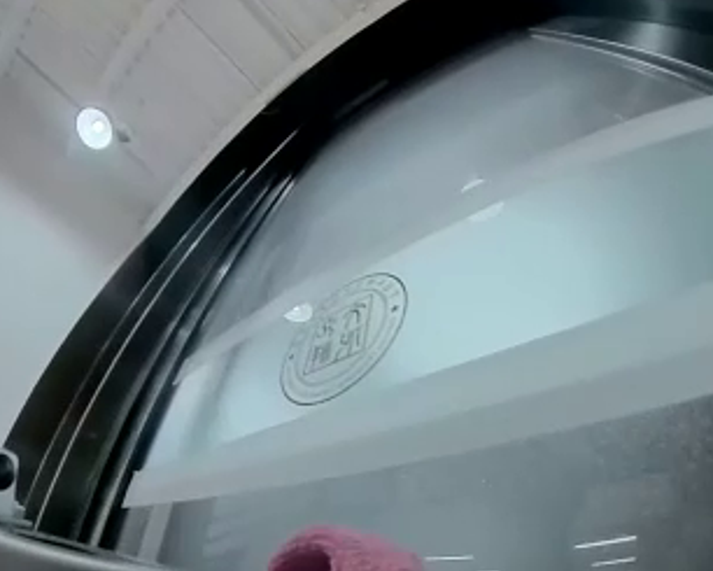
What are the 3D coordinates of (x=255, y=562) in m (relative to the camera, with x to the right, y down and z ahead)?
(-0.066, 0.157, 0.163)

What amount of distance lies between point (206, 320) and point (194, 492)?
0.34 metres

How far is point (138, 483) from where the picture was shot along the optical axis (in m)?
0.34

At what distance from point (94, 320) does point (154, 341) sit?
3.837 feet

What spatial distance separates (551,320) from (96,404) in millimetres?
485

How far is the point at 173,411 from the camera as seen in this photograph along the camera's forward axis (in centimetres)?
40.8

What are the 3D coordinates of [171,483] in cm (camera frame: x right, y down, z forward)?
(-18.9, 18.0, 29.1)

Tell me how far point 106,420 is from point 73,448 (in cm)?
5.6

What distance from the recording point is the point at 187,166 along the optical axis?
4835 mm

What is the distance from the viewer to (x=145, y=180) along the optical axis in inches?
197.83

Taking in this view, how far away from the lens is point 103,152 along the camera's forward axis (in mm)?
4768

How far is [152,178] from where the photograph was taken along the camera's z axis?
4993mm

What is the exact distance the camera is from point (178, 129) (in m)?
4.55

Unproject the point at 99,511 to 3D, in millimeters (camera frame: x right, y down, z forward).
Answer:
(-320, 239, 318)

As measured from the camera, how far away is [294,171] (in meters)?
1.01

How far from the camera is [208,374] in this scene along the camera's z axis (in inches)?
16.01
